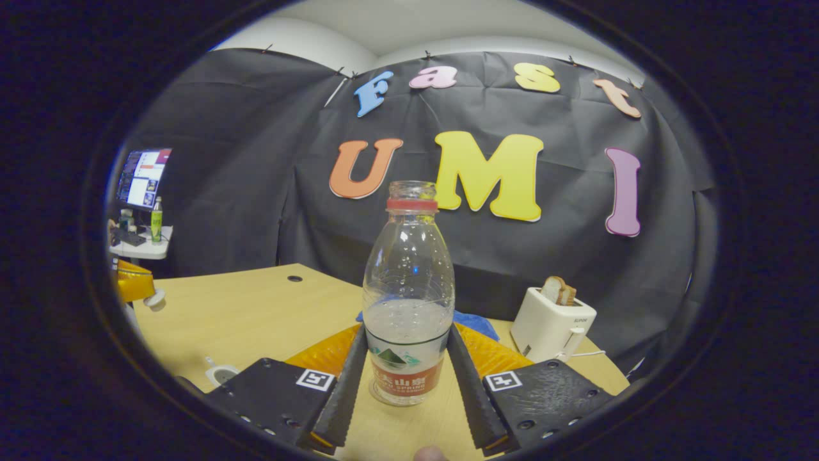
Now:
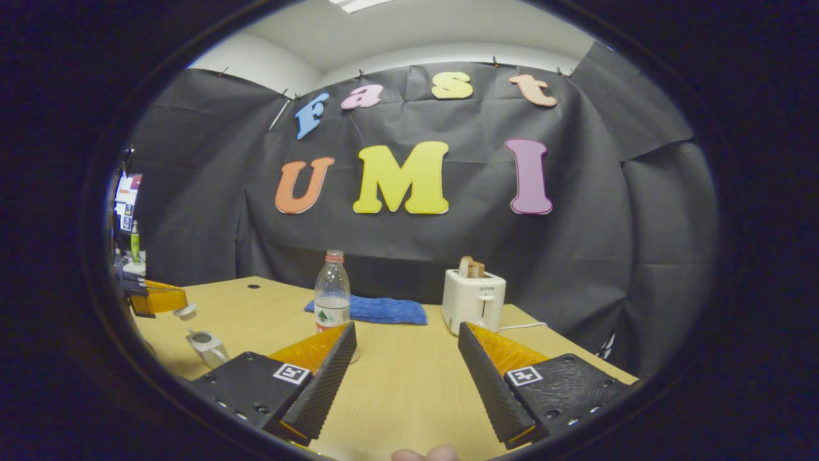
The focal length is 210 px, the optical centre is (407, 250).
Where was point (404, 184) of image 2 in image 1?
[491, 180]
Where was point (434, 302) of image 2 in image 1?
[504, 318]
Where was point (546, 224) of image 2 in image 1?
[629, 247]
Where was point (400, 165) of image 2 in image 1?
[487, 157]
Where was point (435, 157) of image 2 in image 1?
[528, 154]
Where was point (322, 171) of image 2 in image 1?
[388, 154]
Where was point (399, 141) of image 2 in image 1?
[484, 130]
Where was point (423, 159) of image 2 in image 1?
[514, 153]
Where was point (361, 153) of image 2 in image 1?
[438, 138]
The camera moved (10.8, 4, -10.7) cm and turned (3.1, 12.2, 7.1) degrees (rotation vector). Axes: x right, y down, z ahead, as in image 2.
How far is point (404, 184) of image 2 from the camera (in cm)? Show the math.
In image 1: (491, 180)
Lens distortion: too large to triangulate
Depth by eye ≈ 73.7 cm
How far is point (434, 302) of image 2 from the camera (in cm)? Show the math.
In image 1: (504, 318)
Lens distortion: too large to triangulate
Depth by eye ≈ 72.5 cm
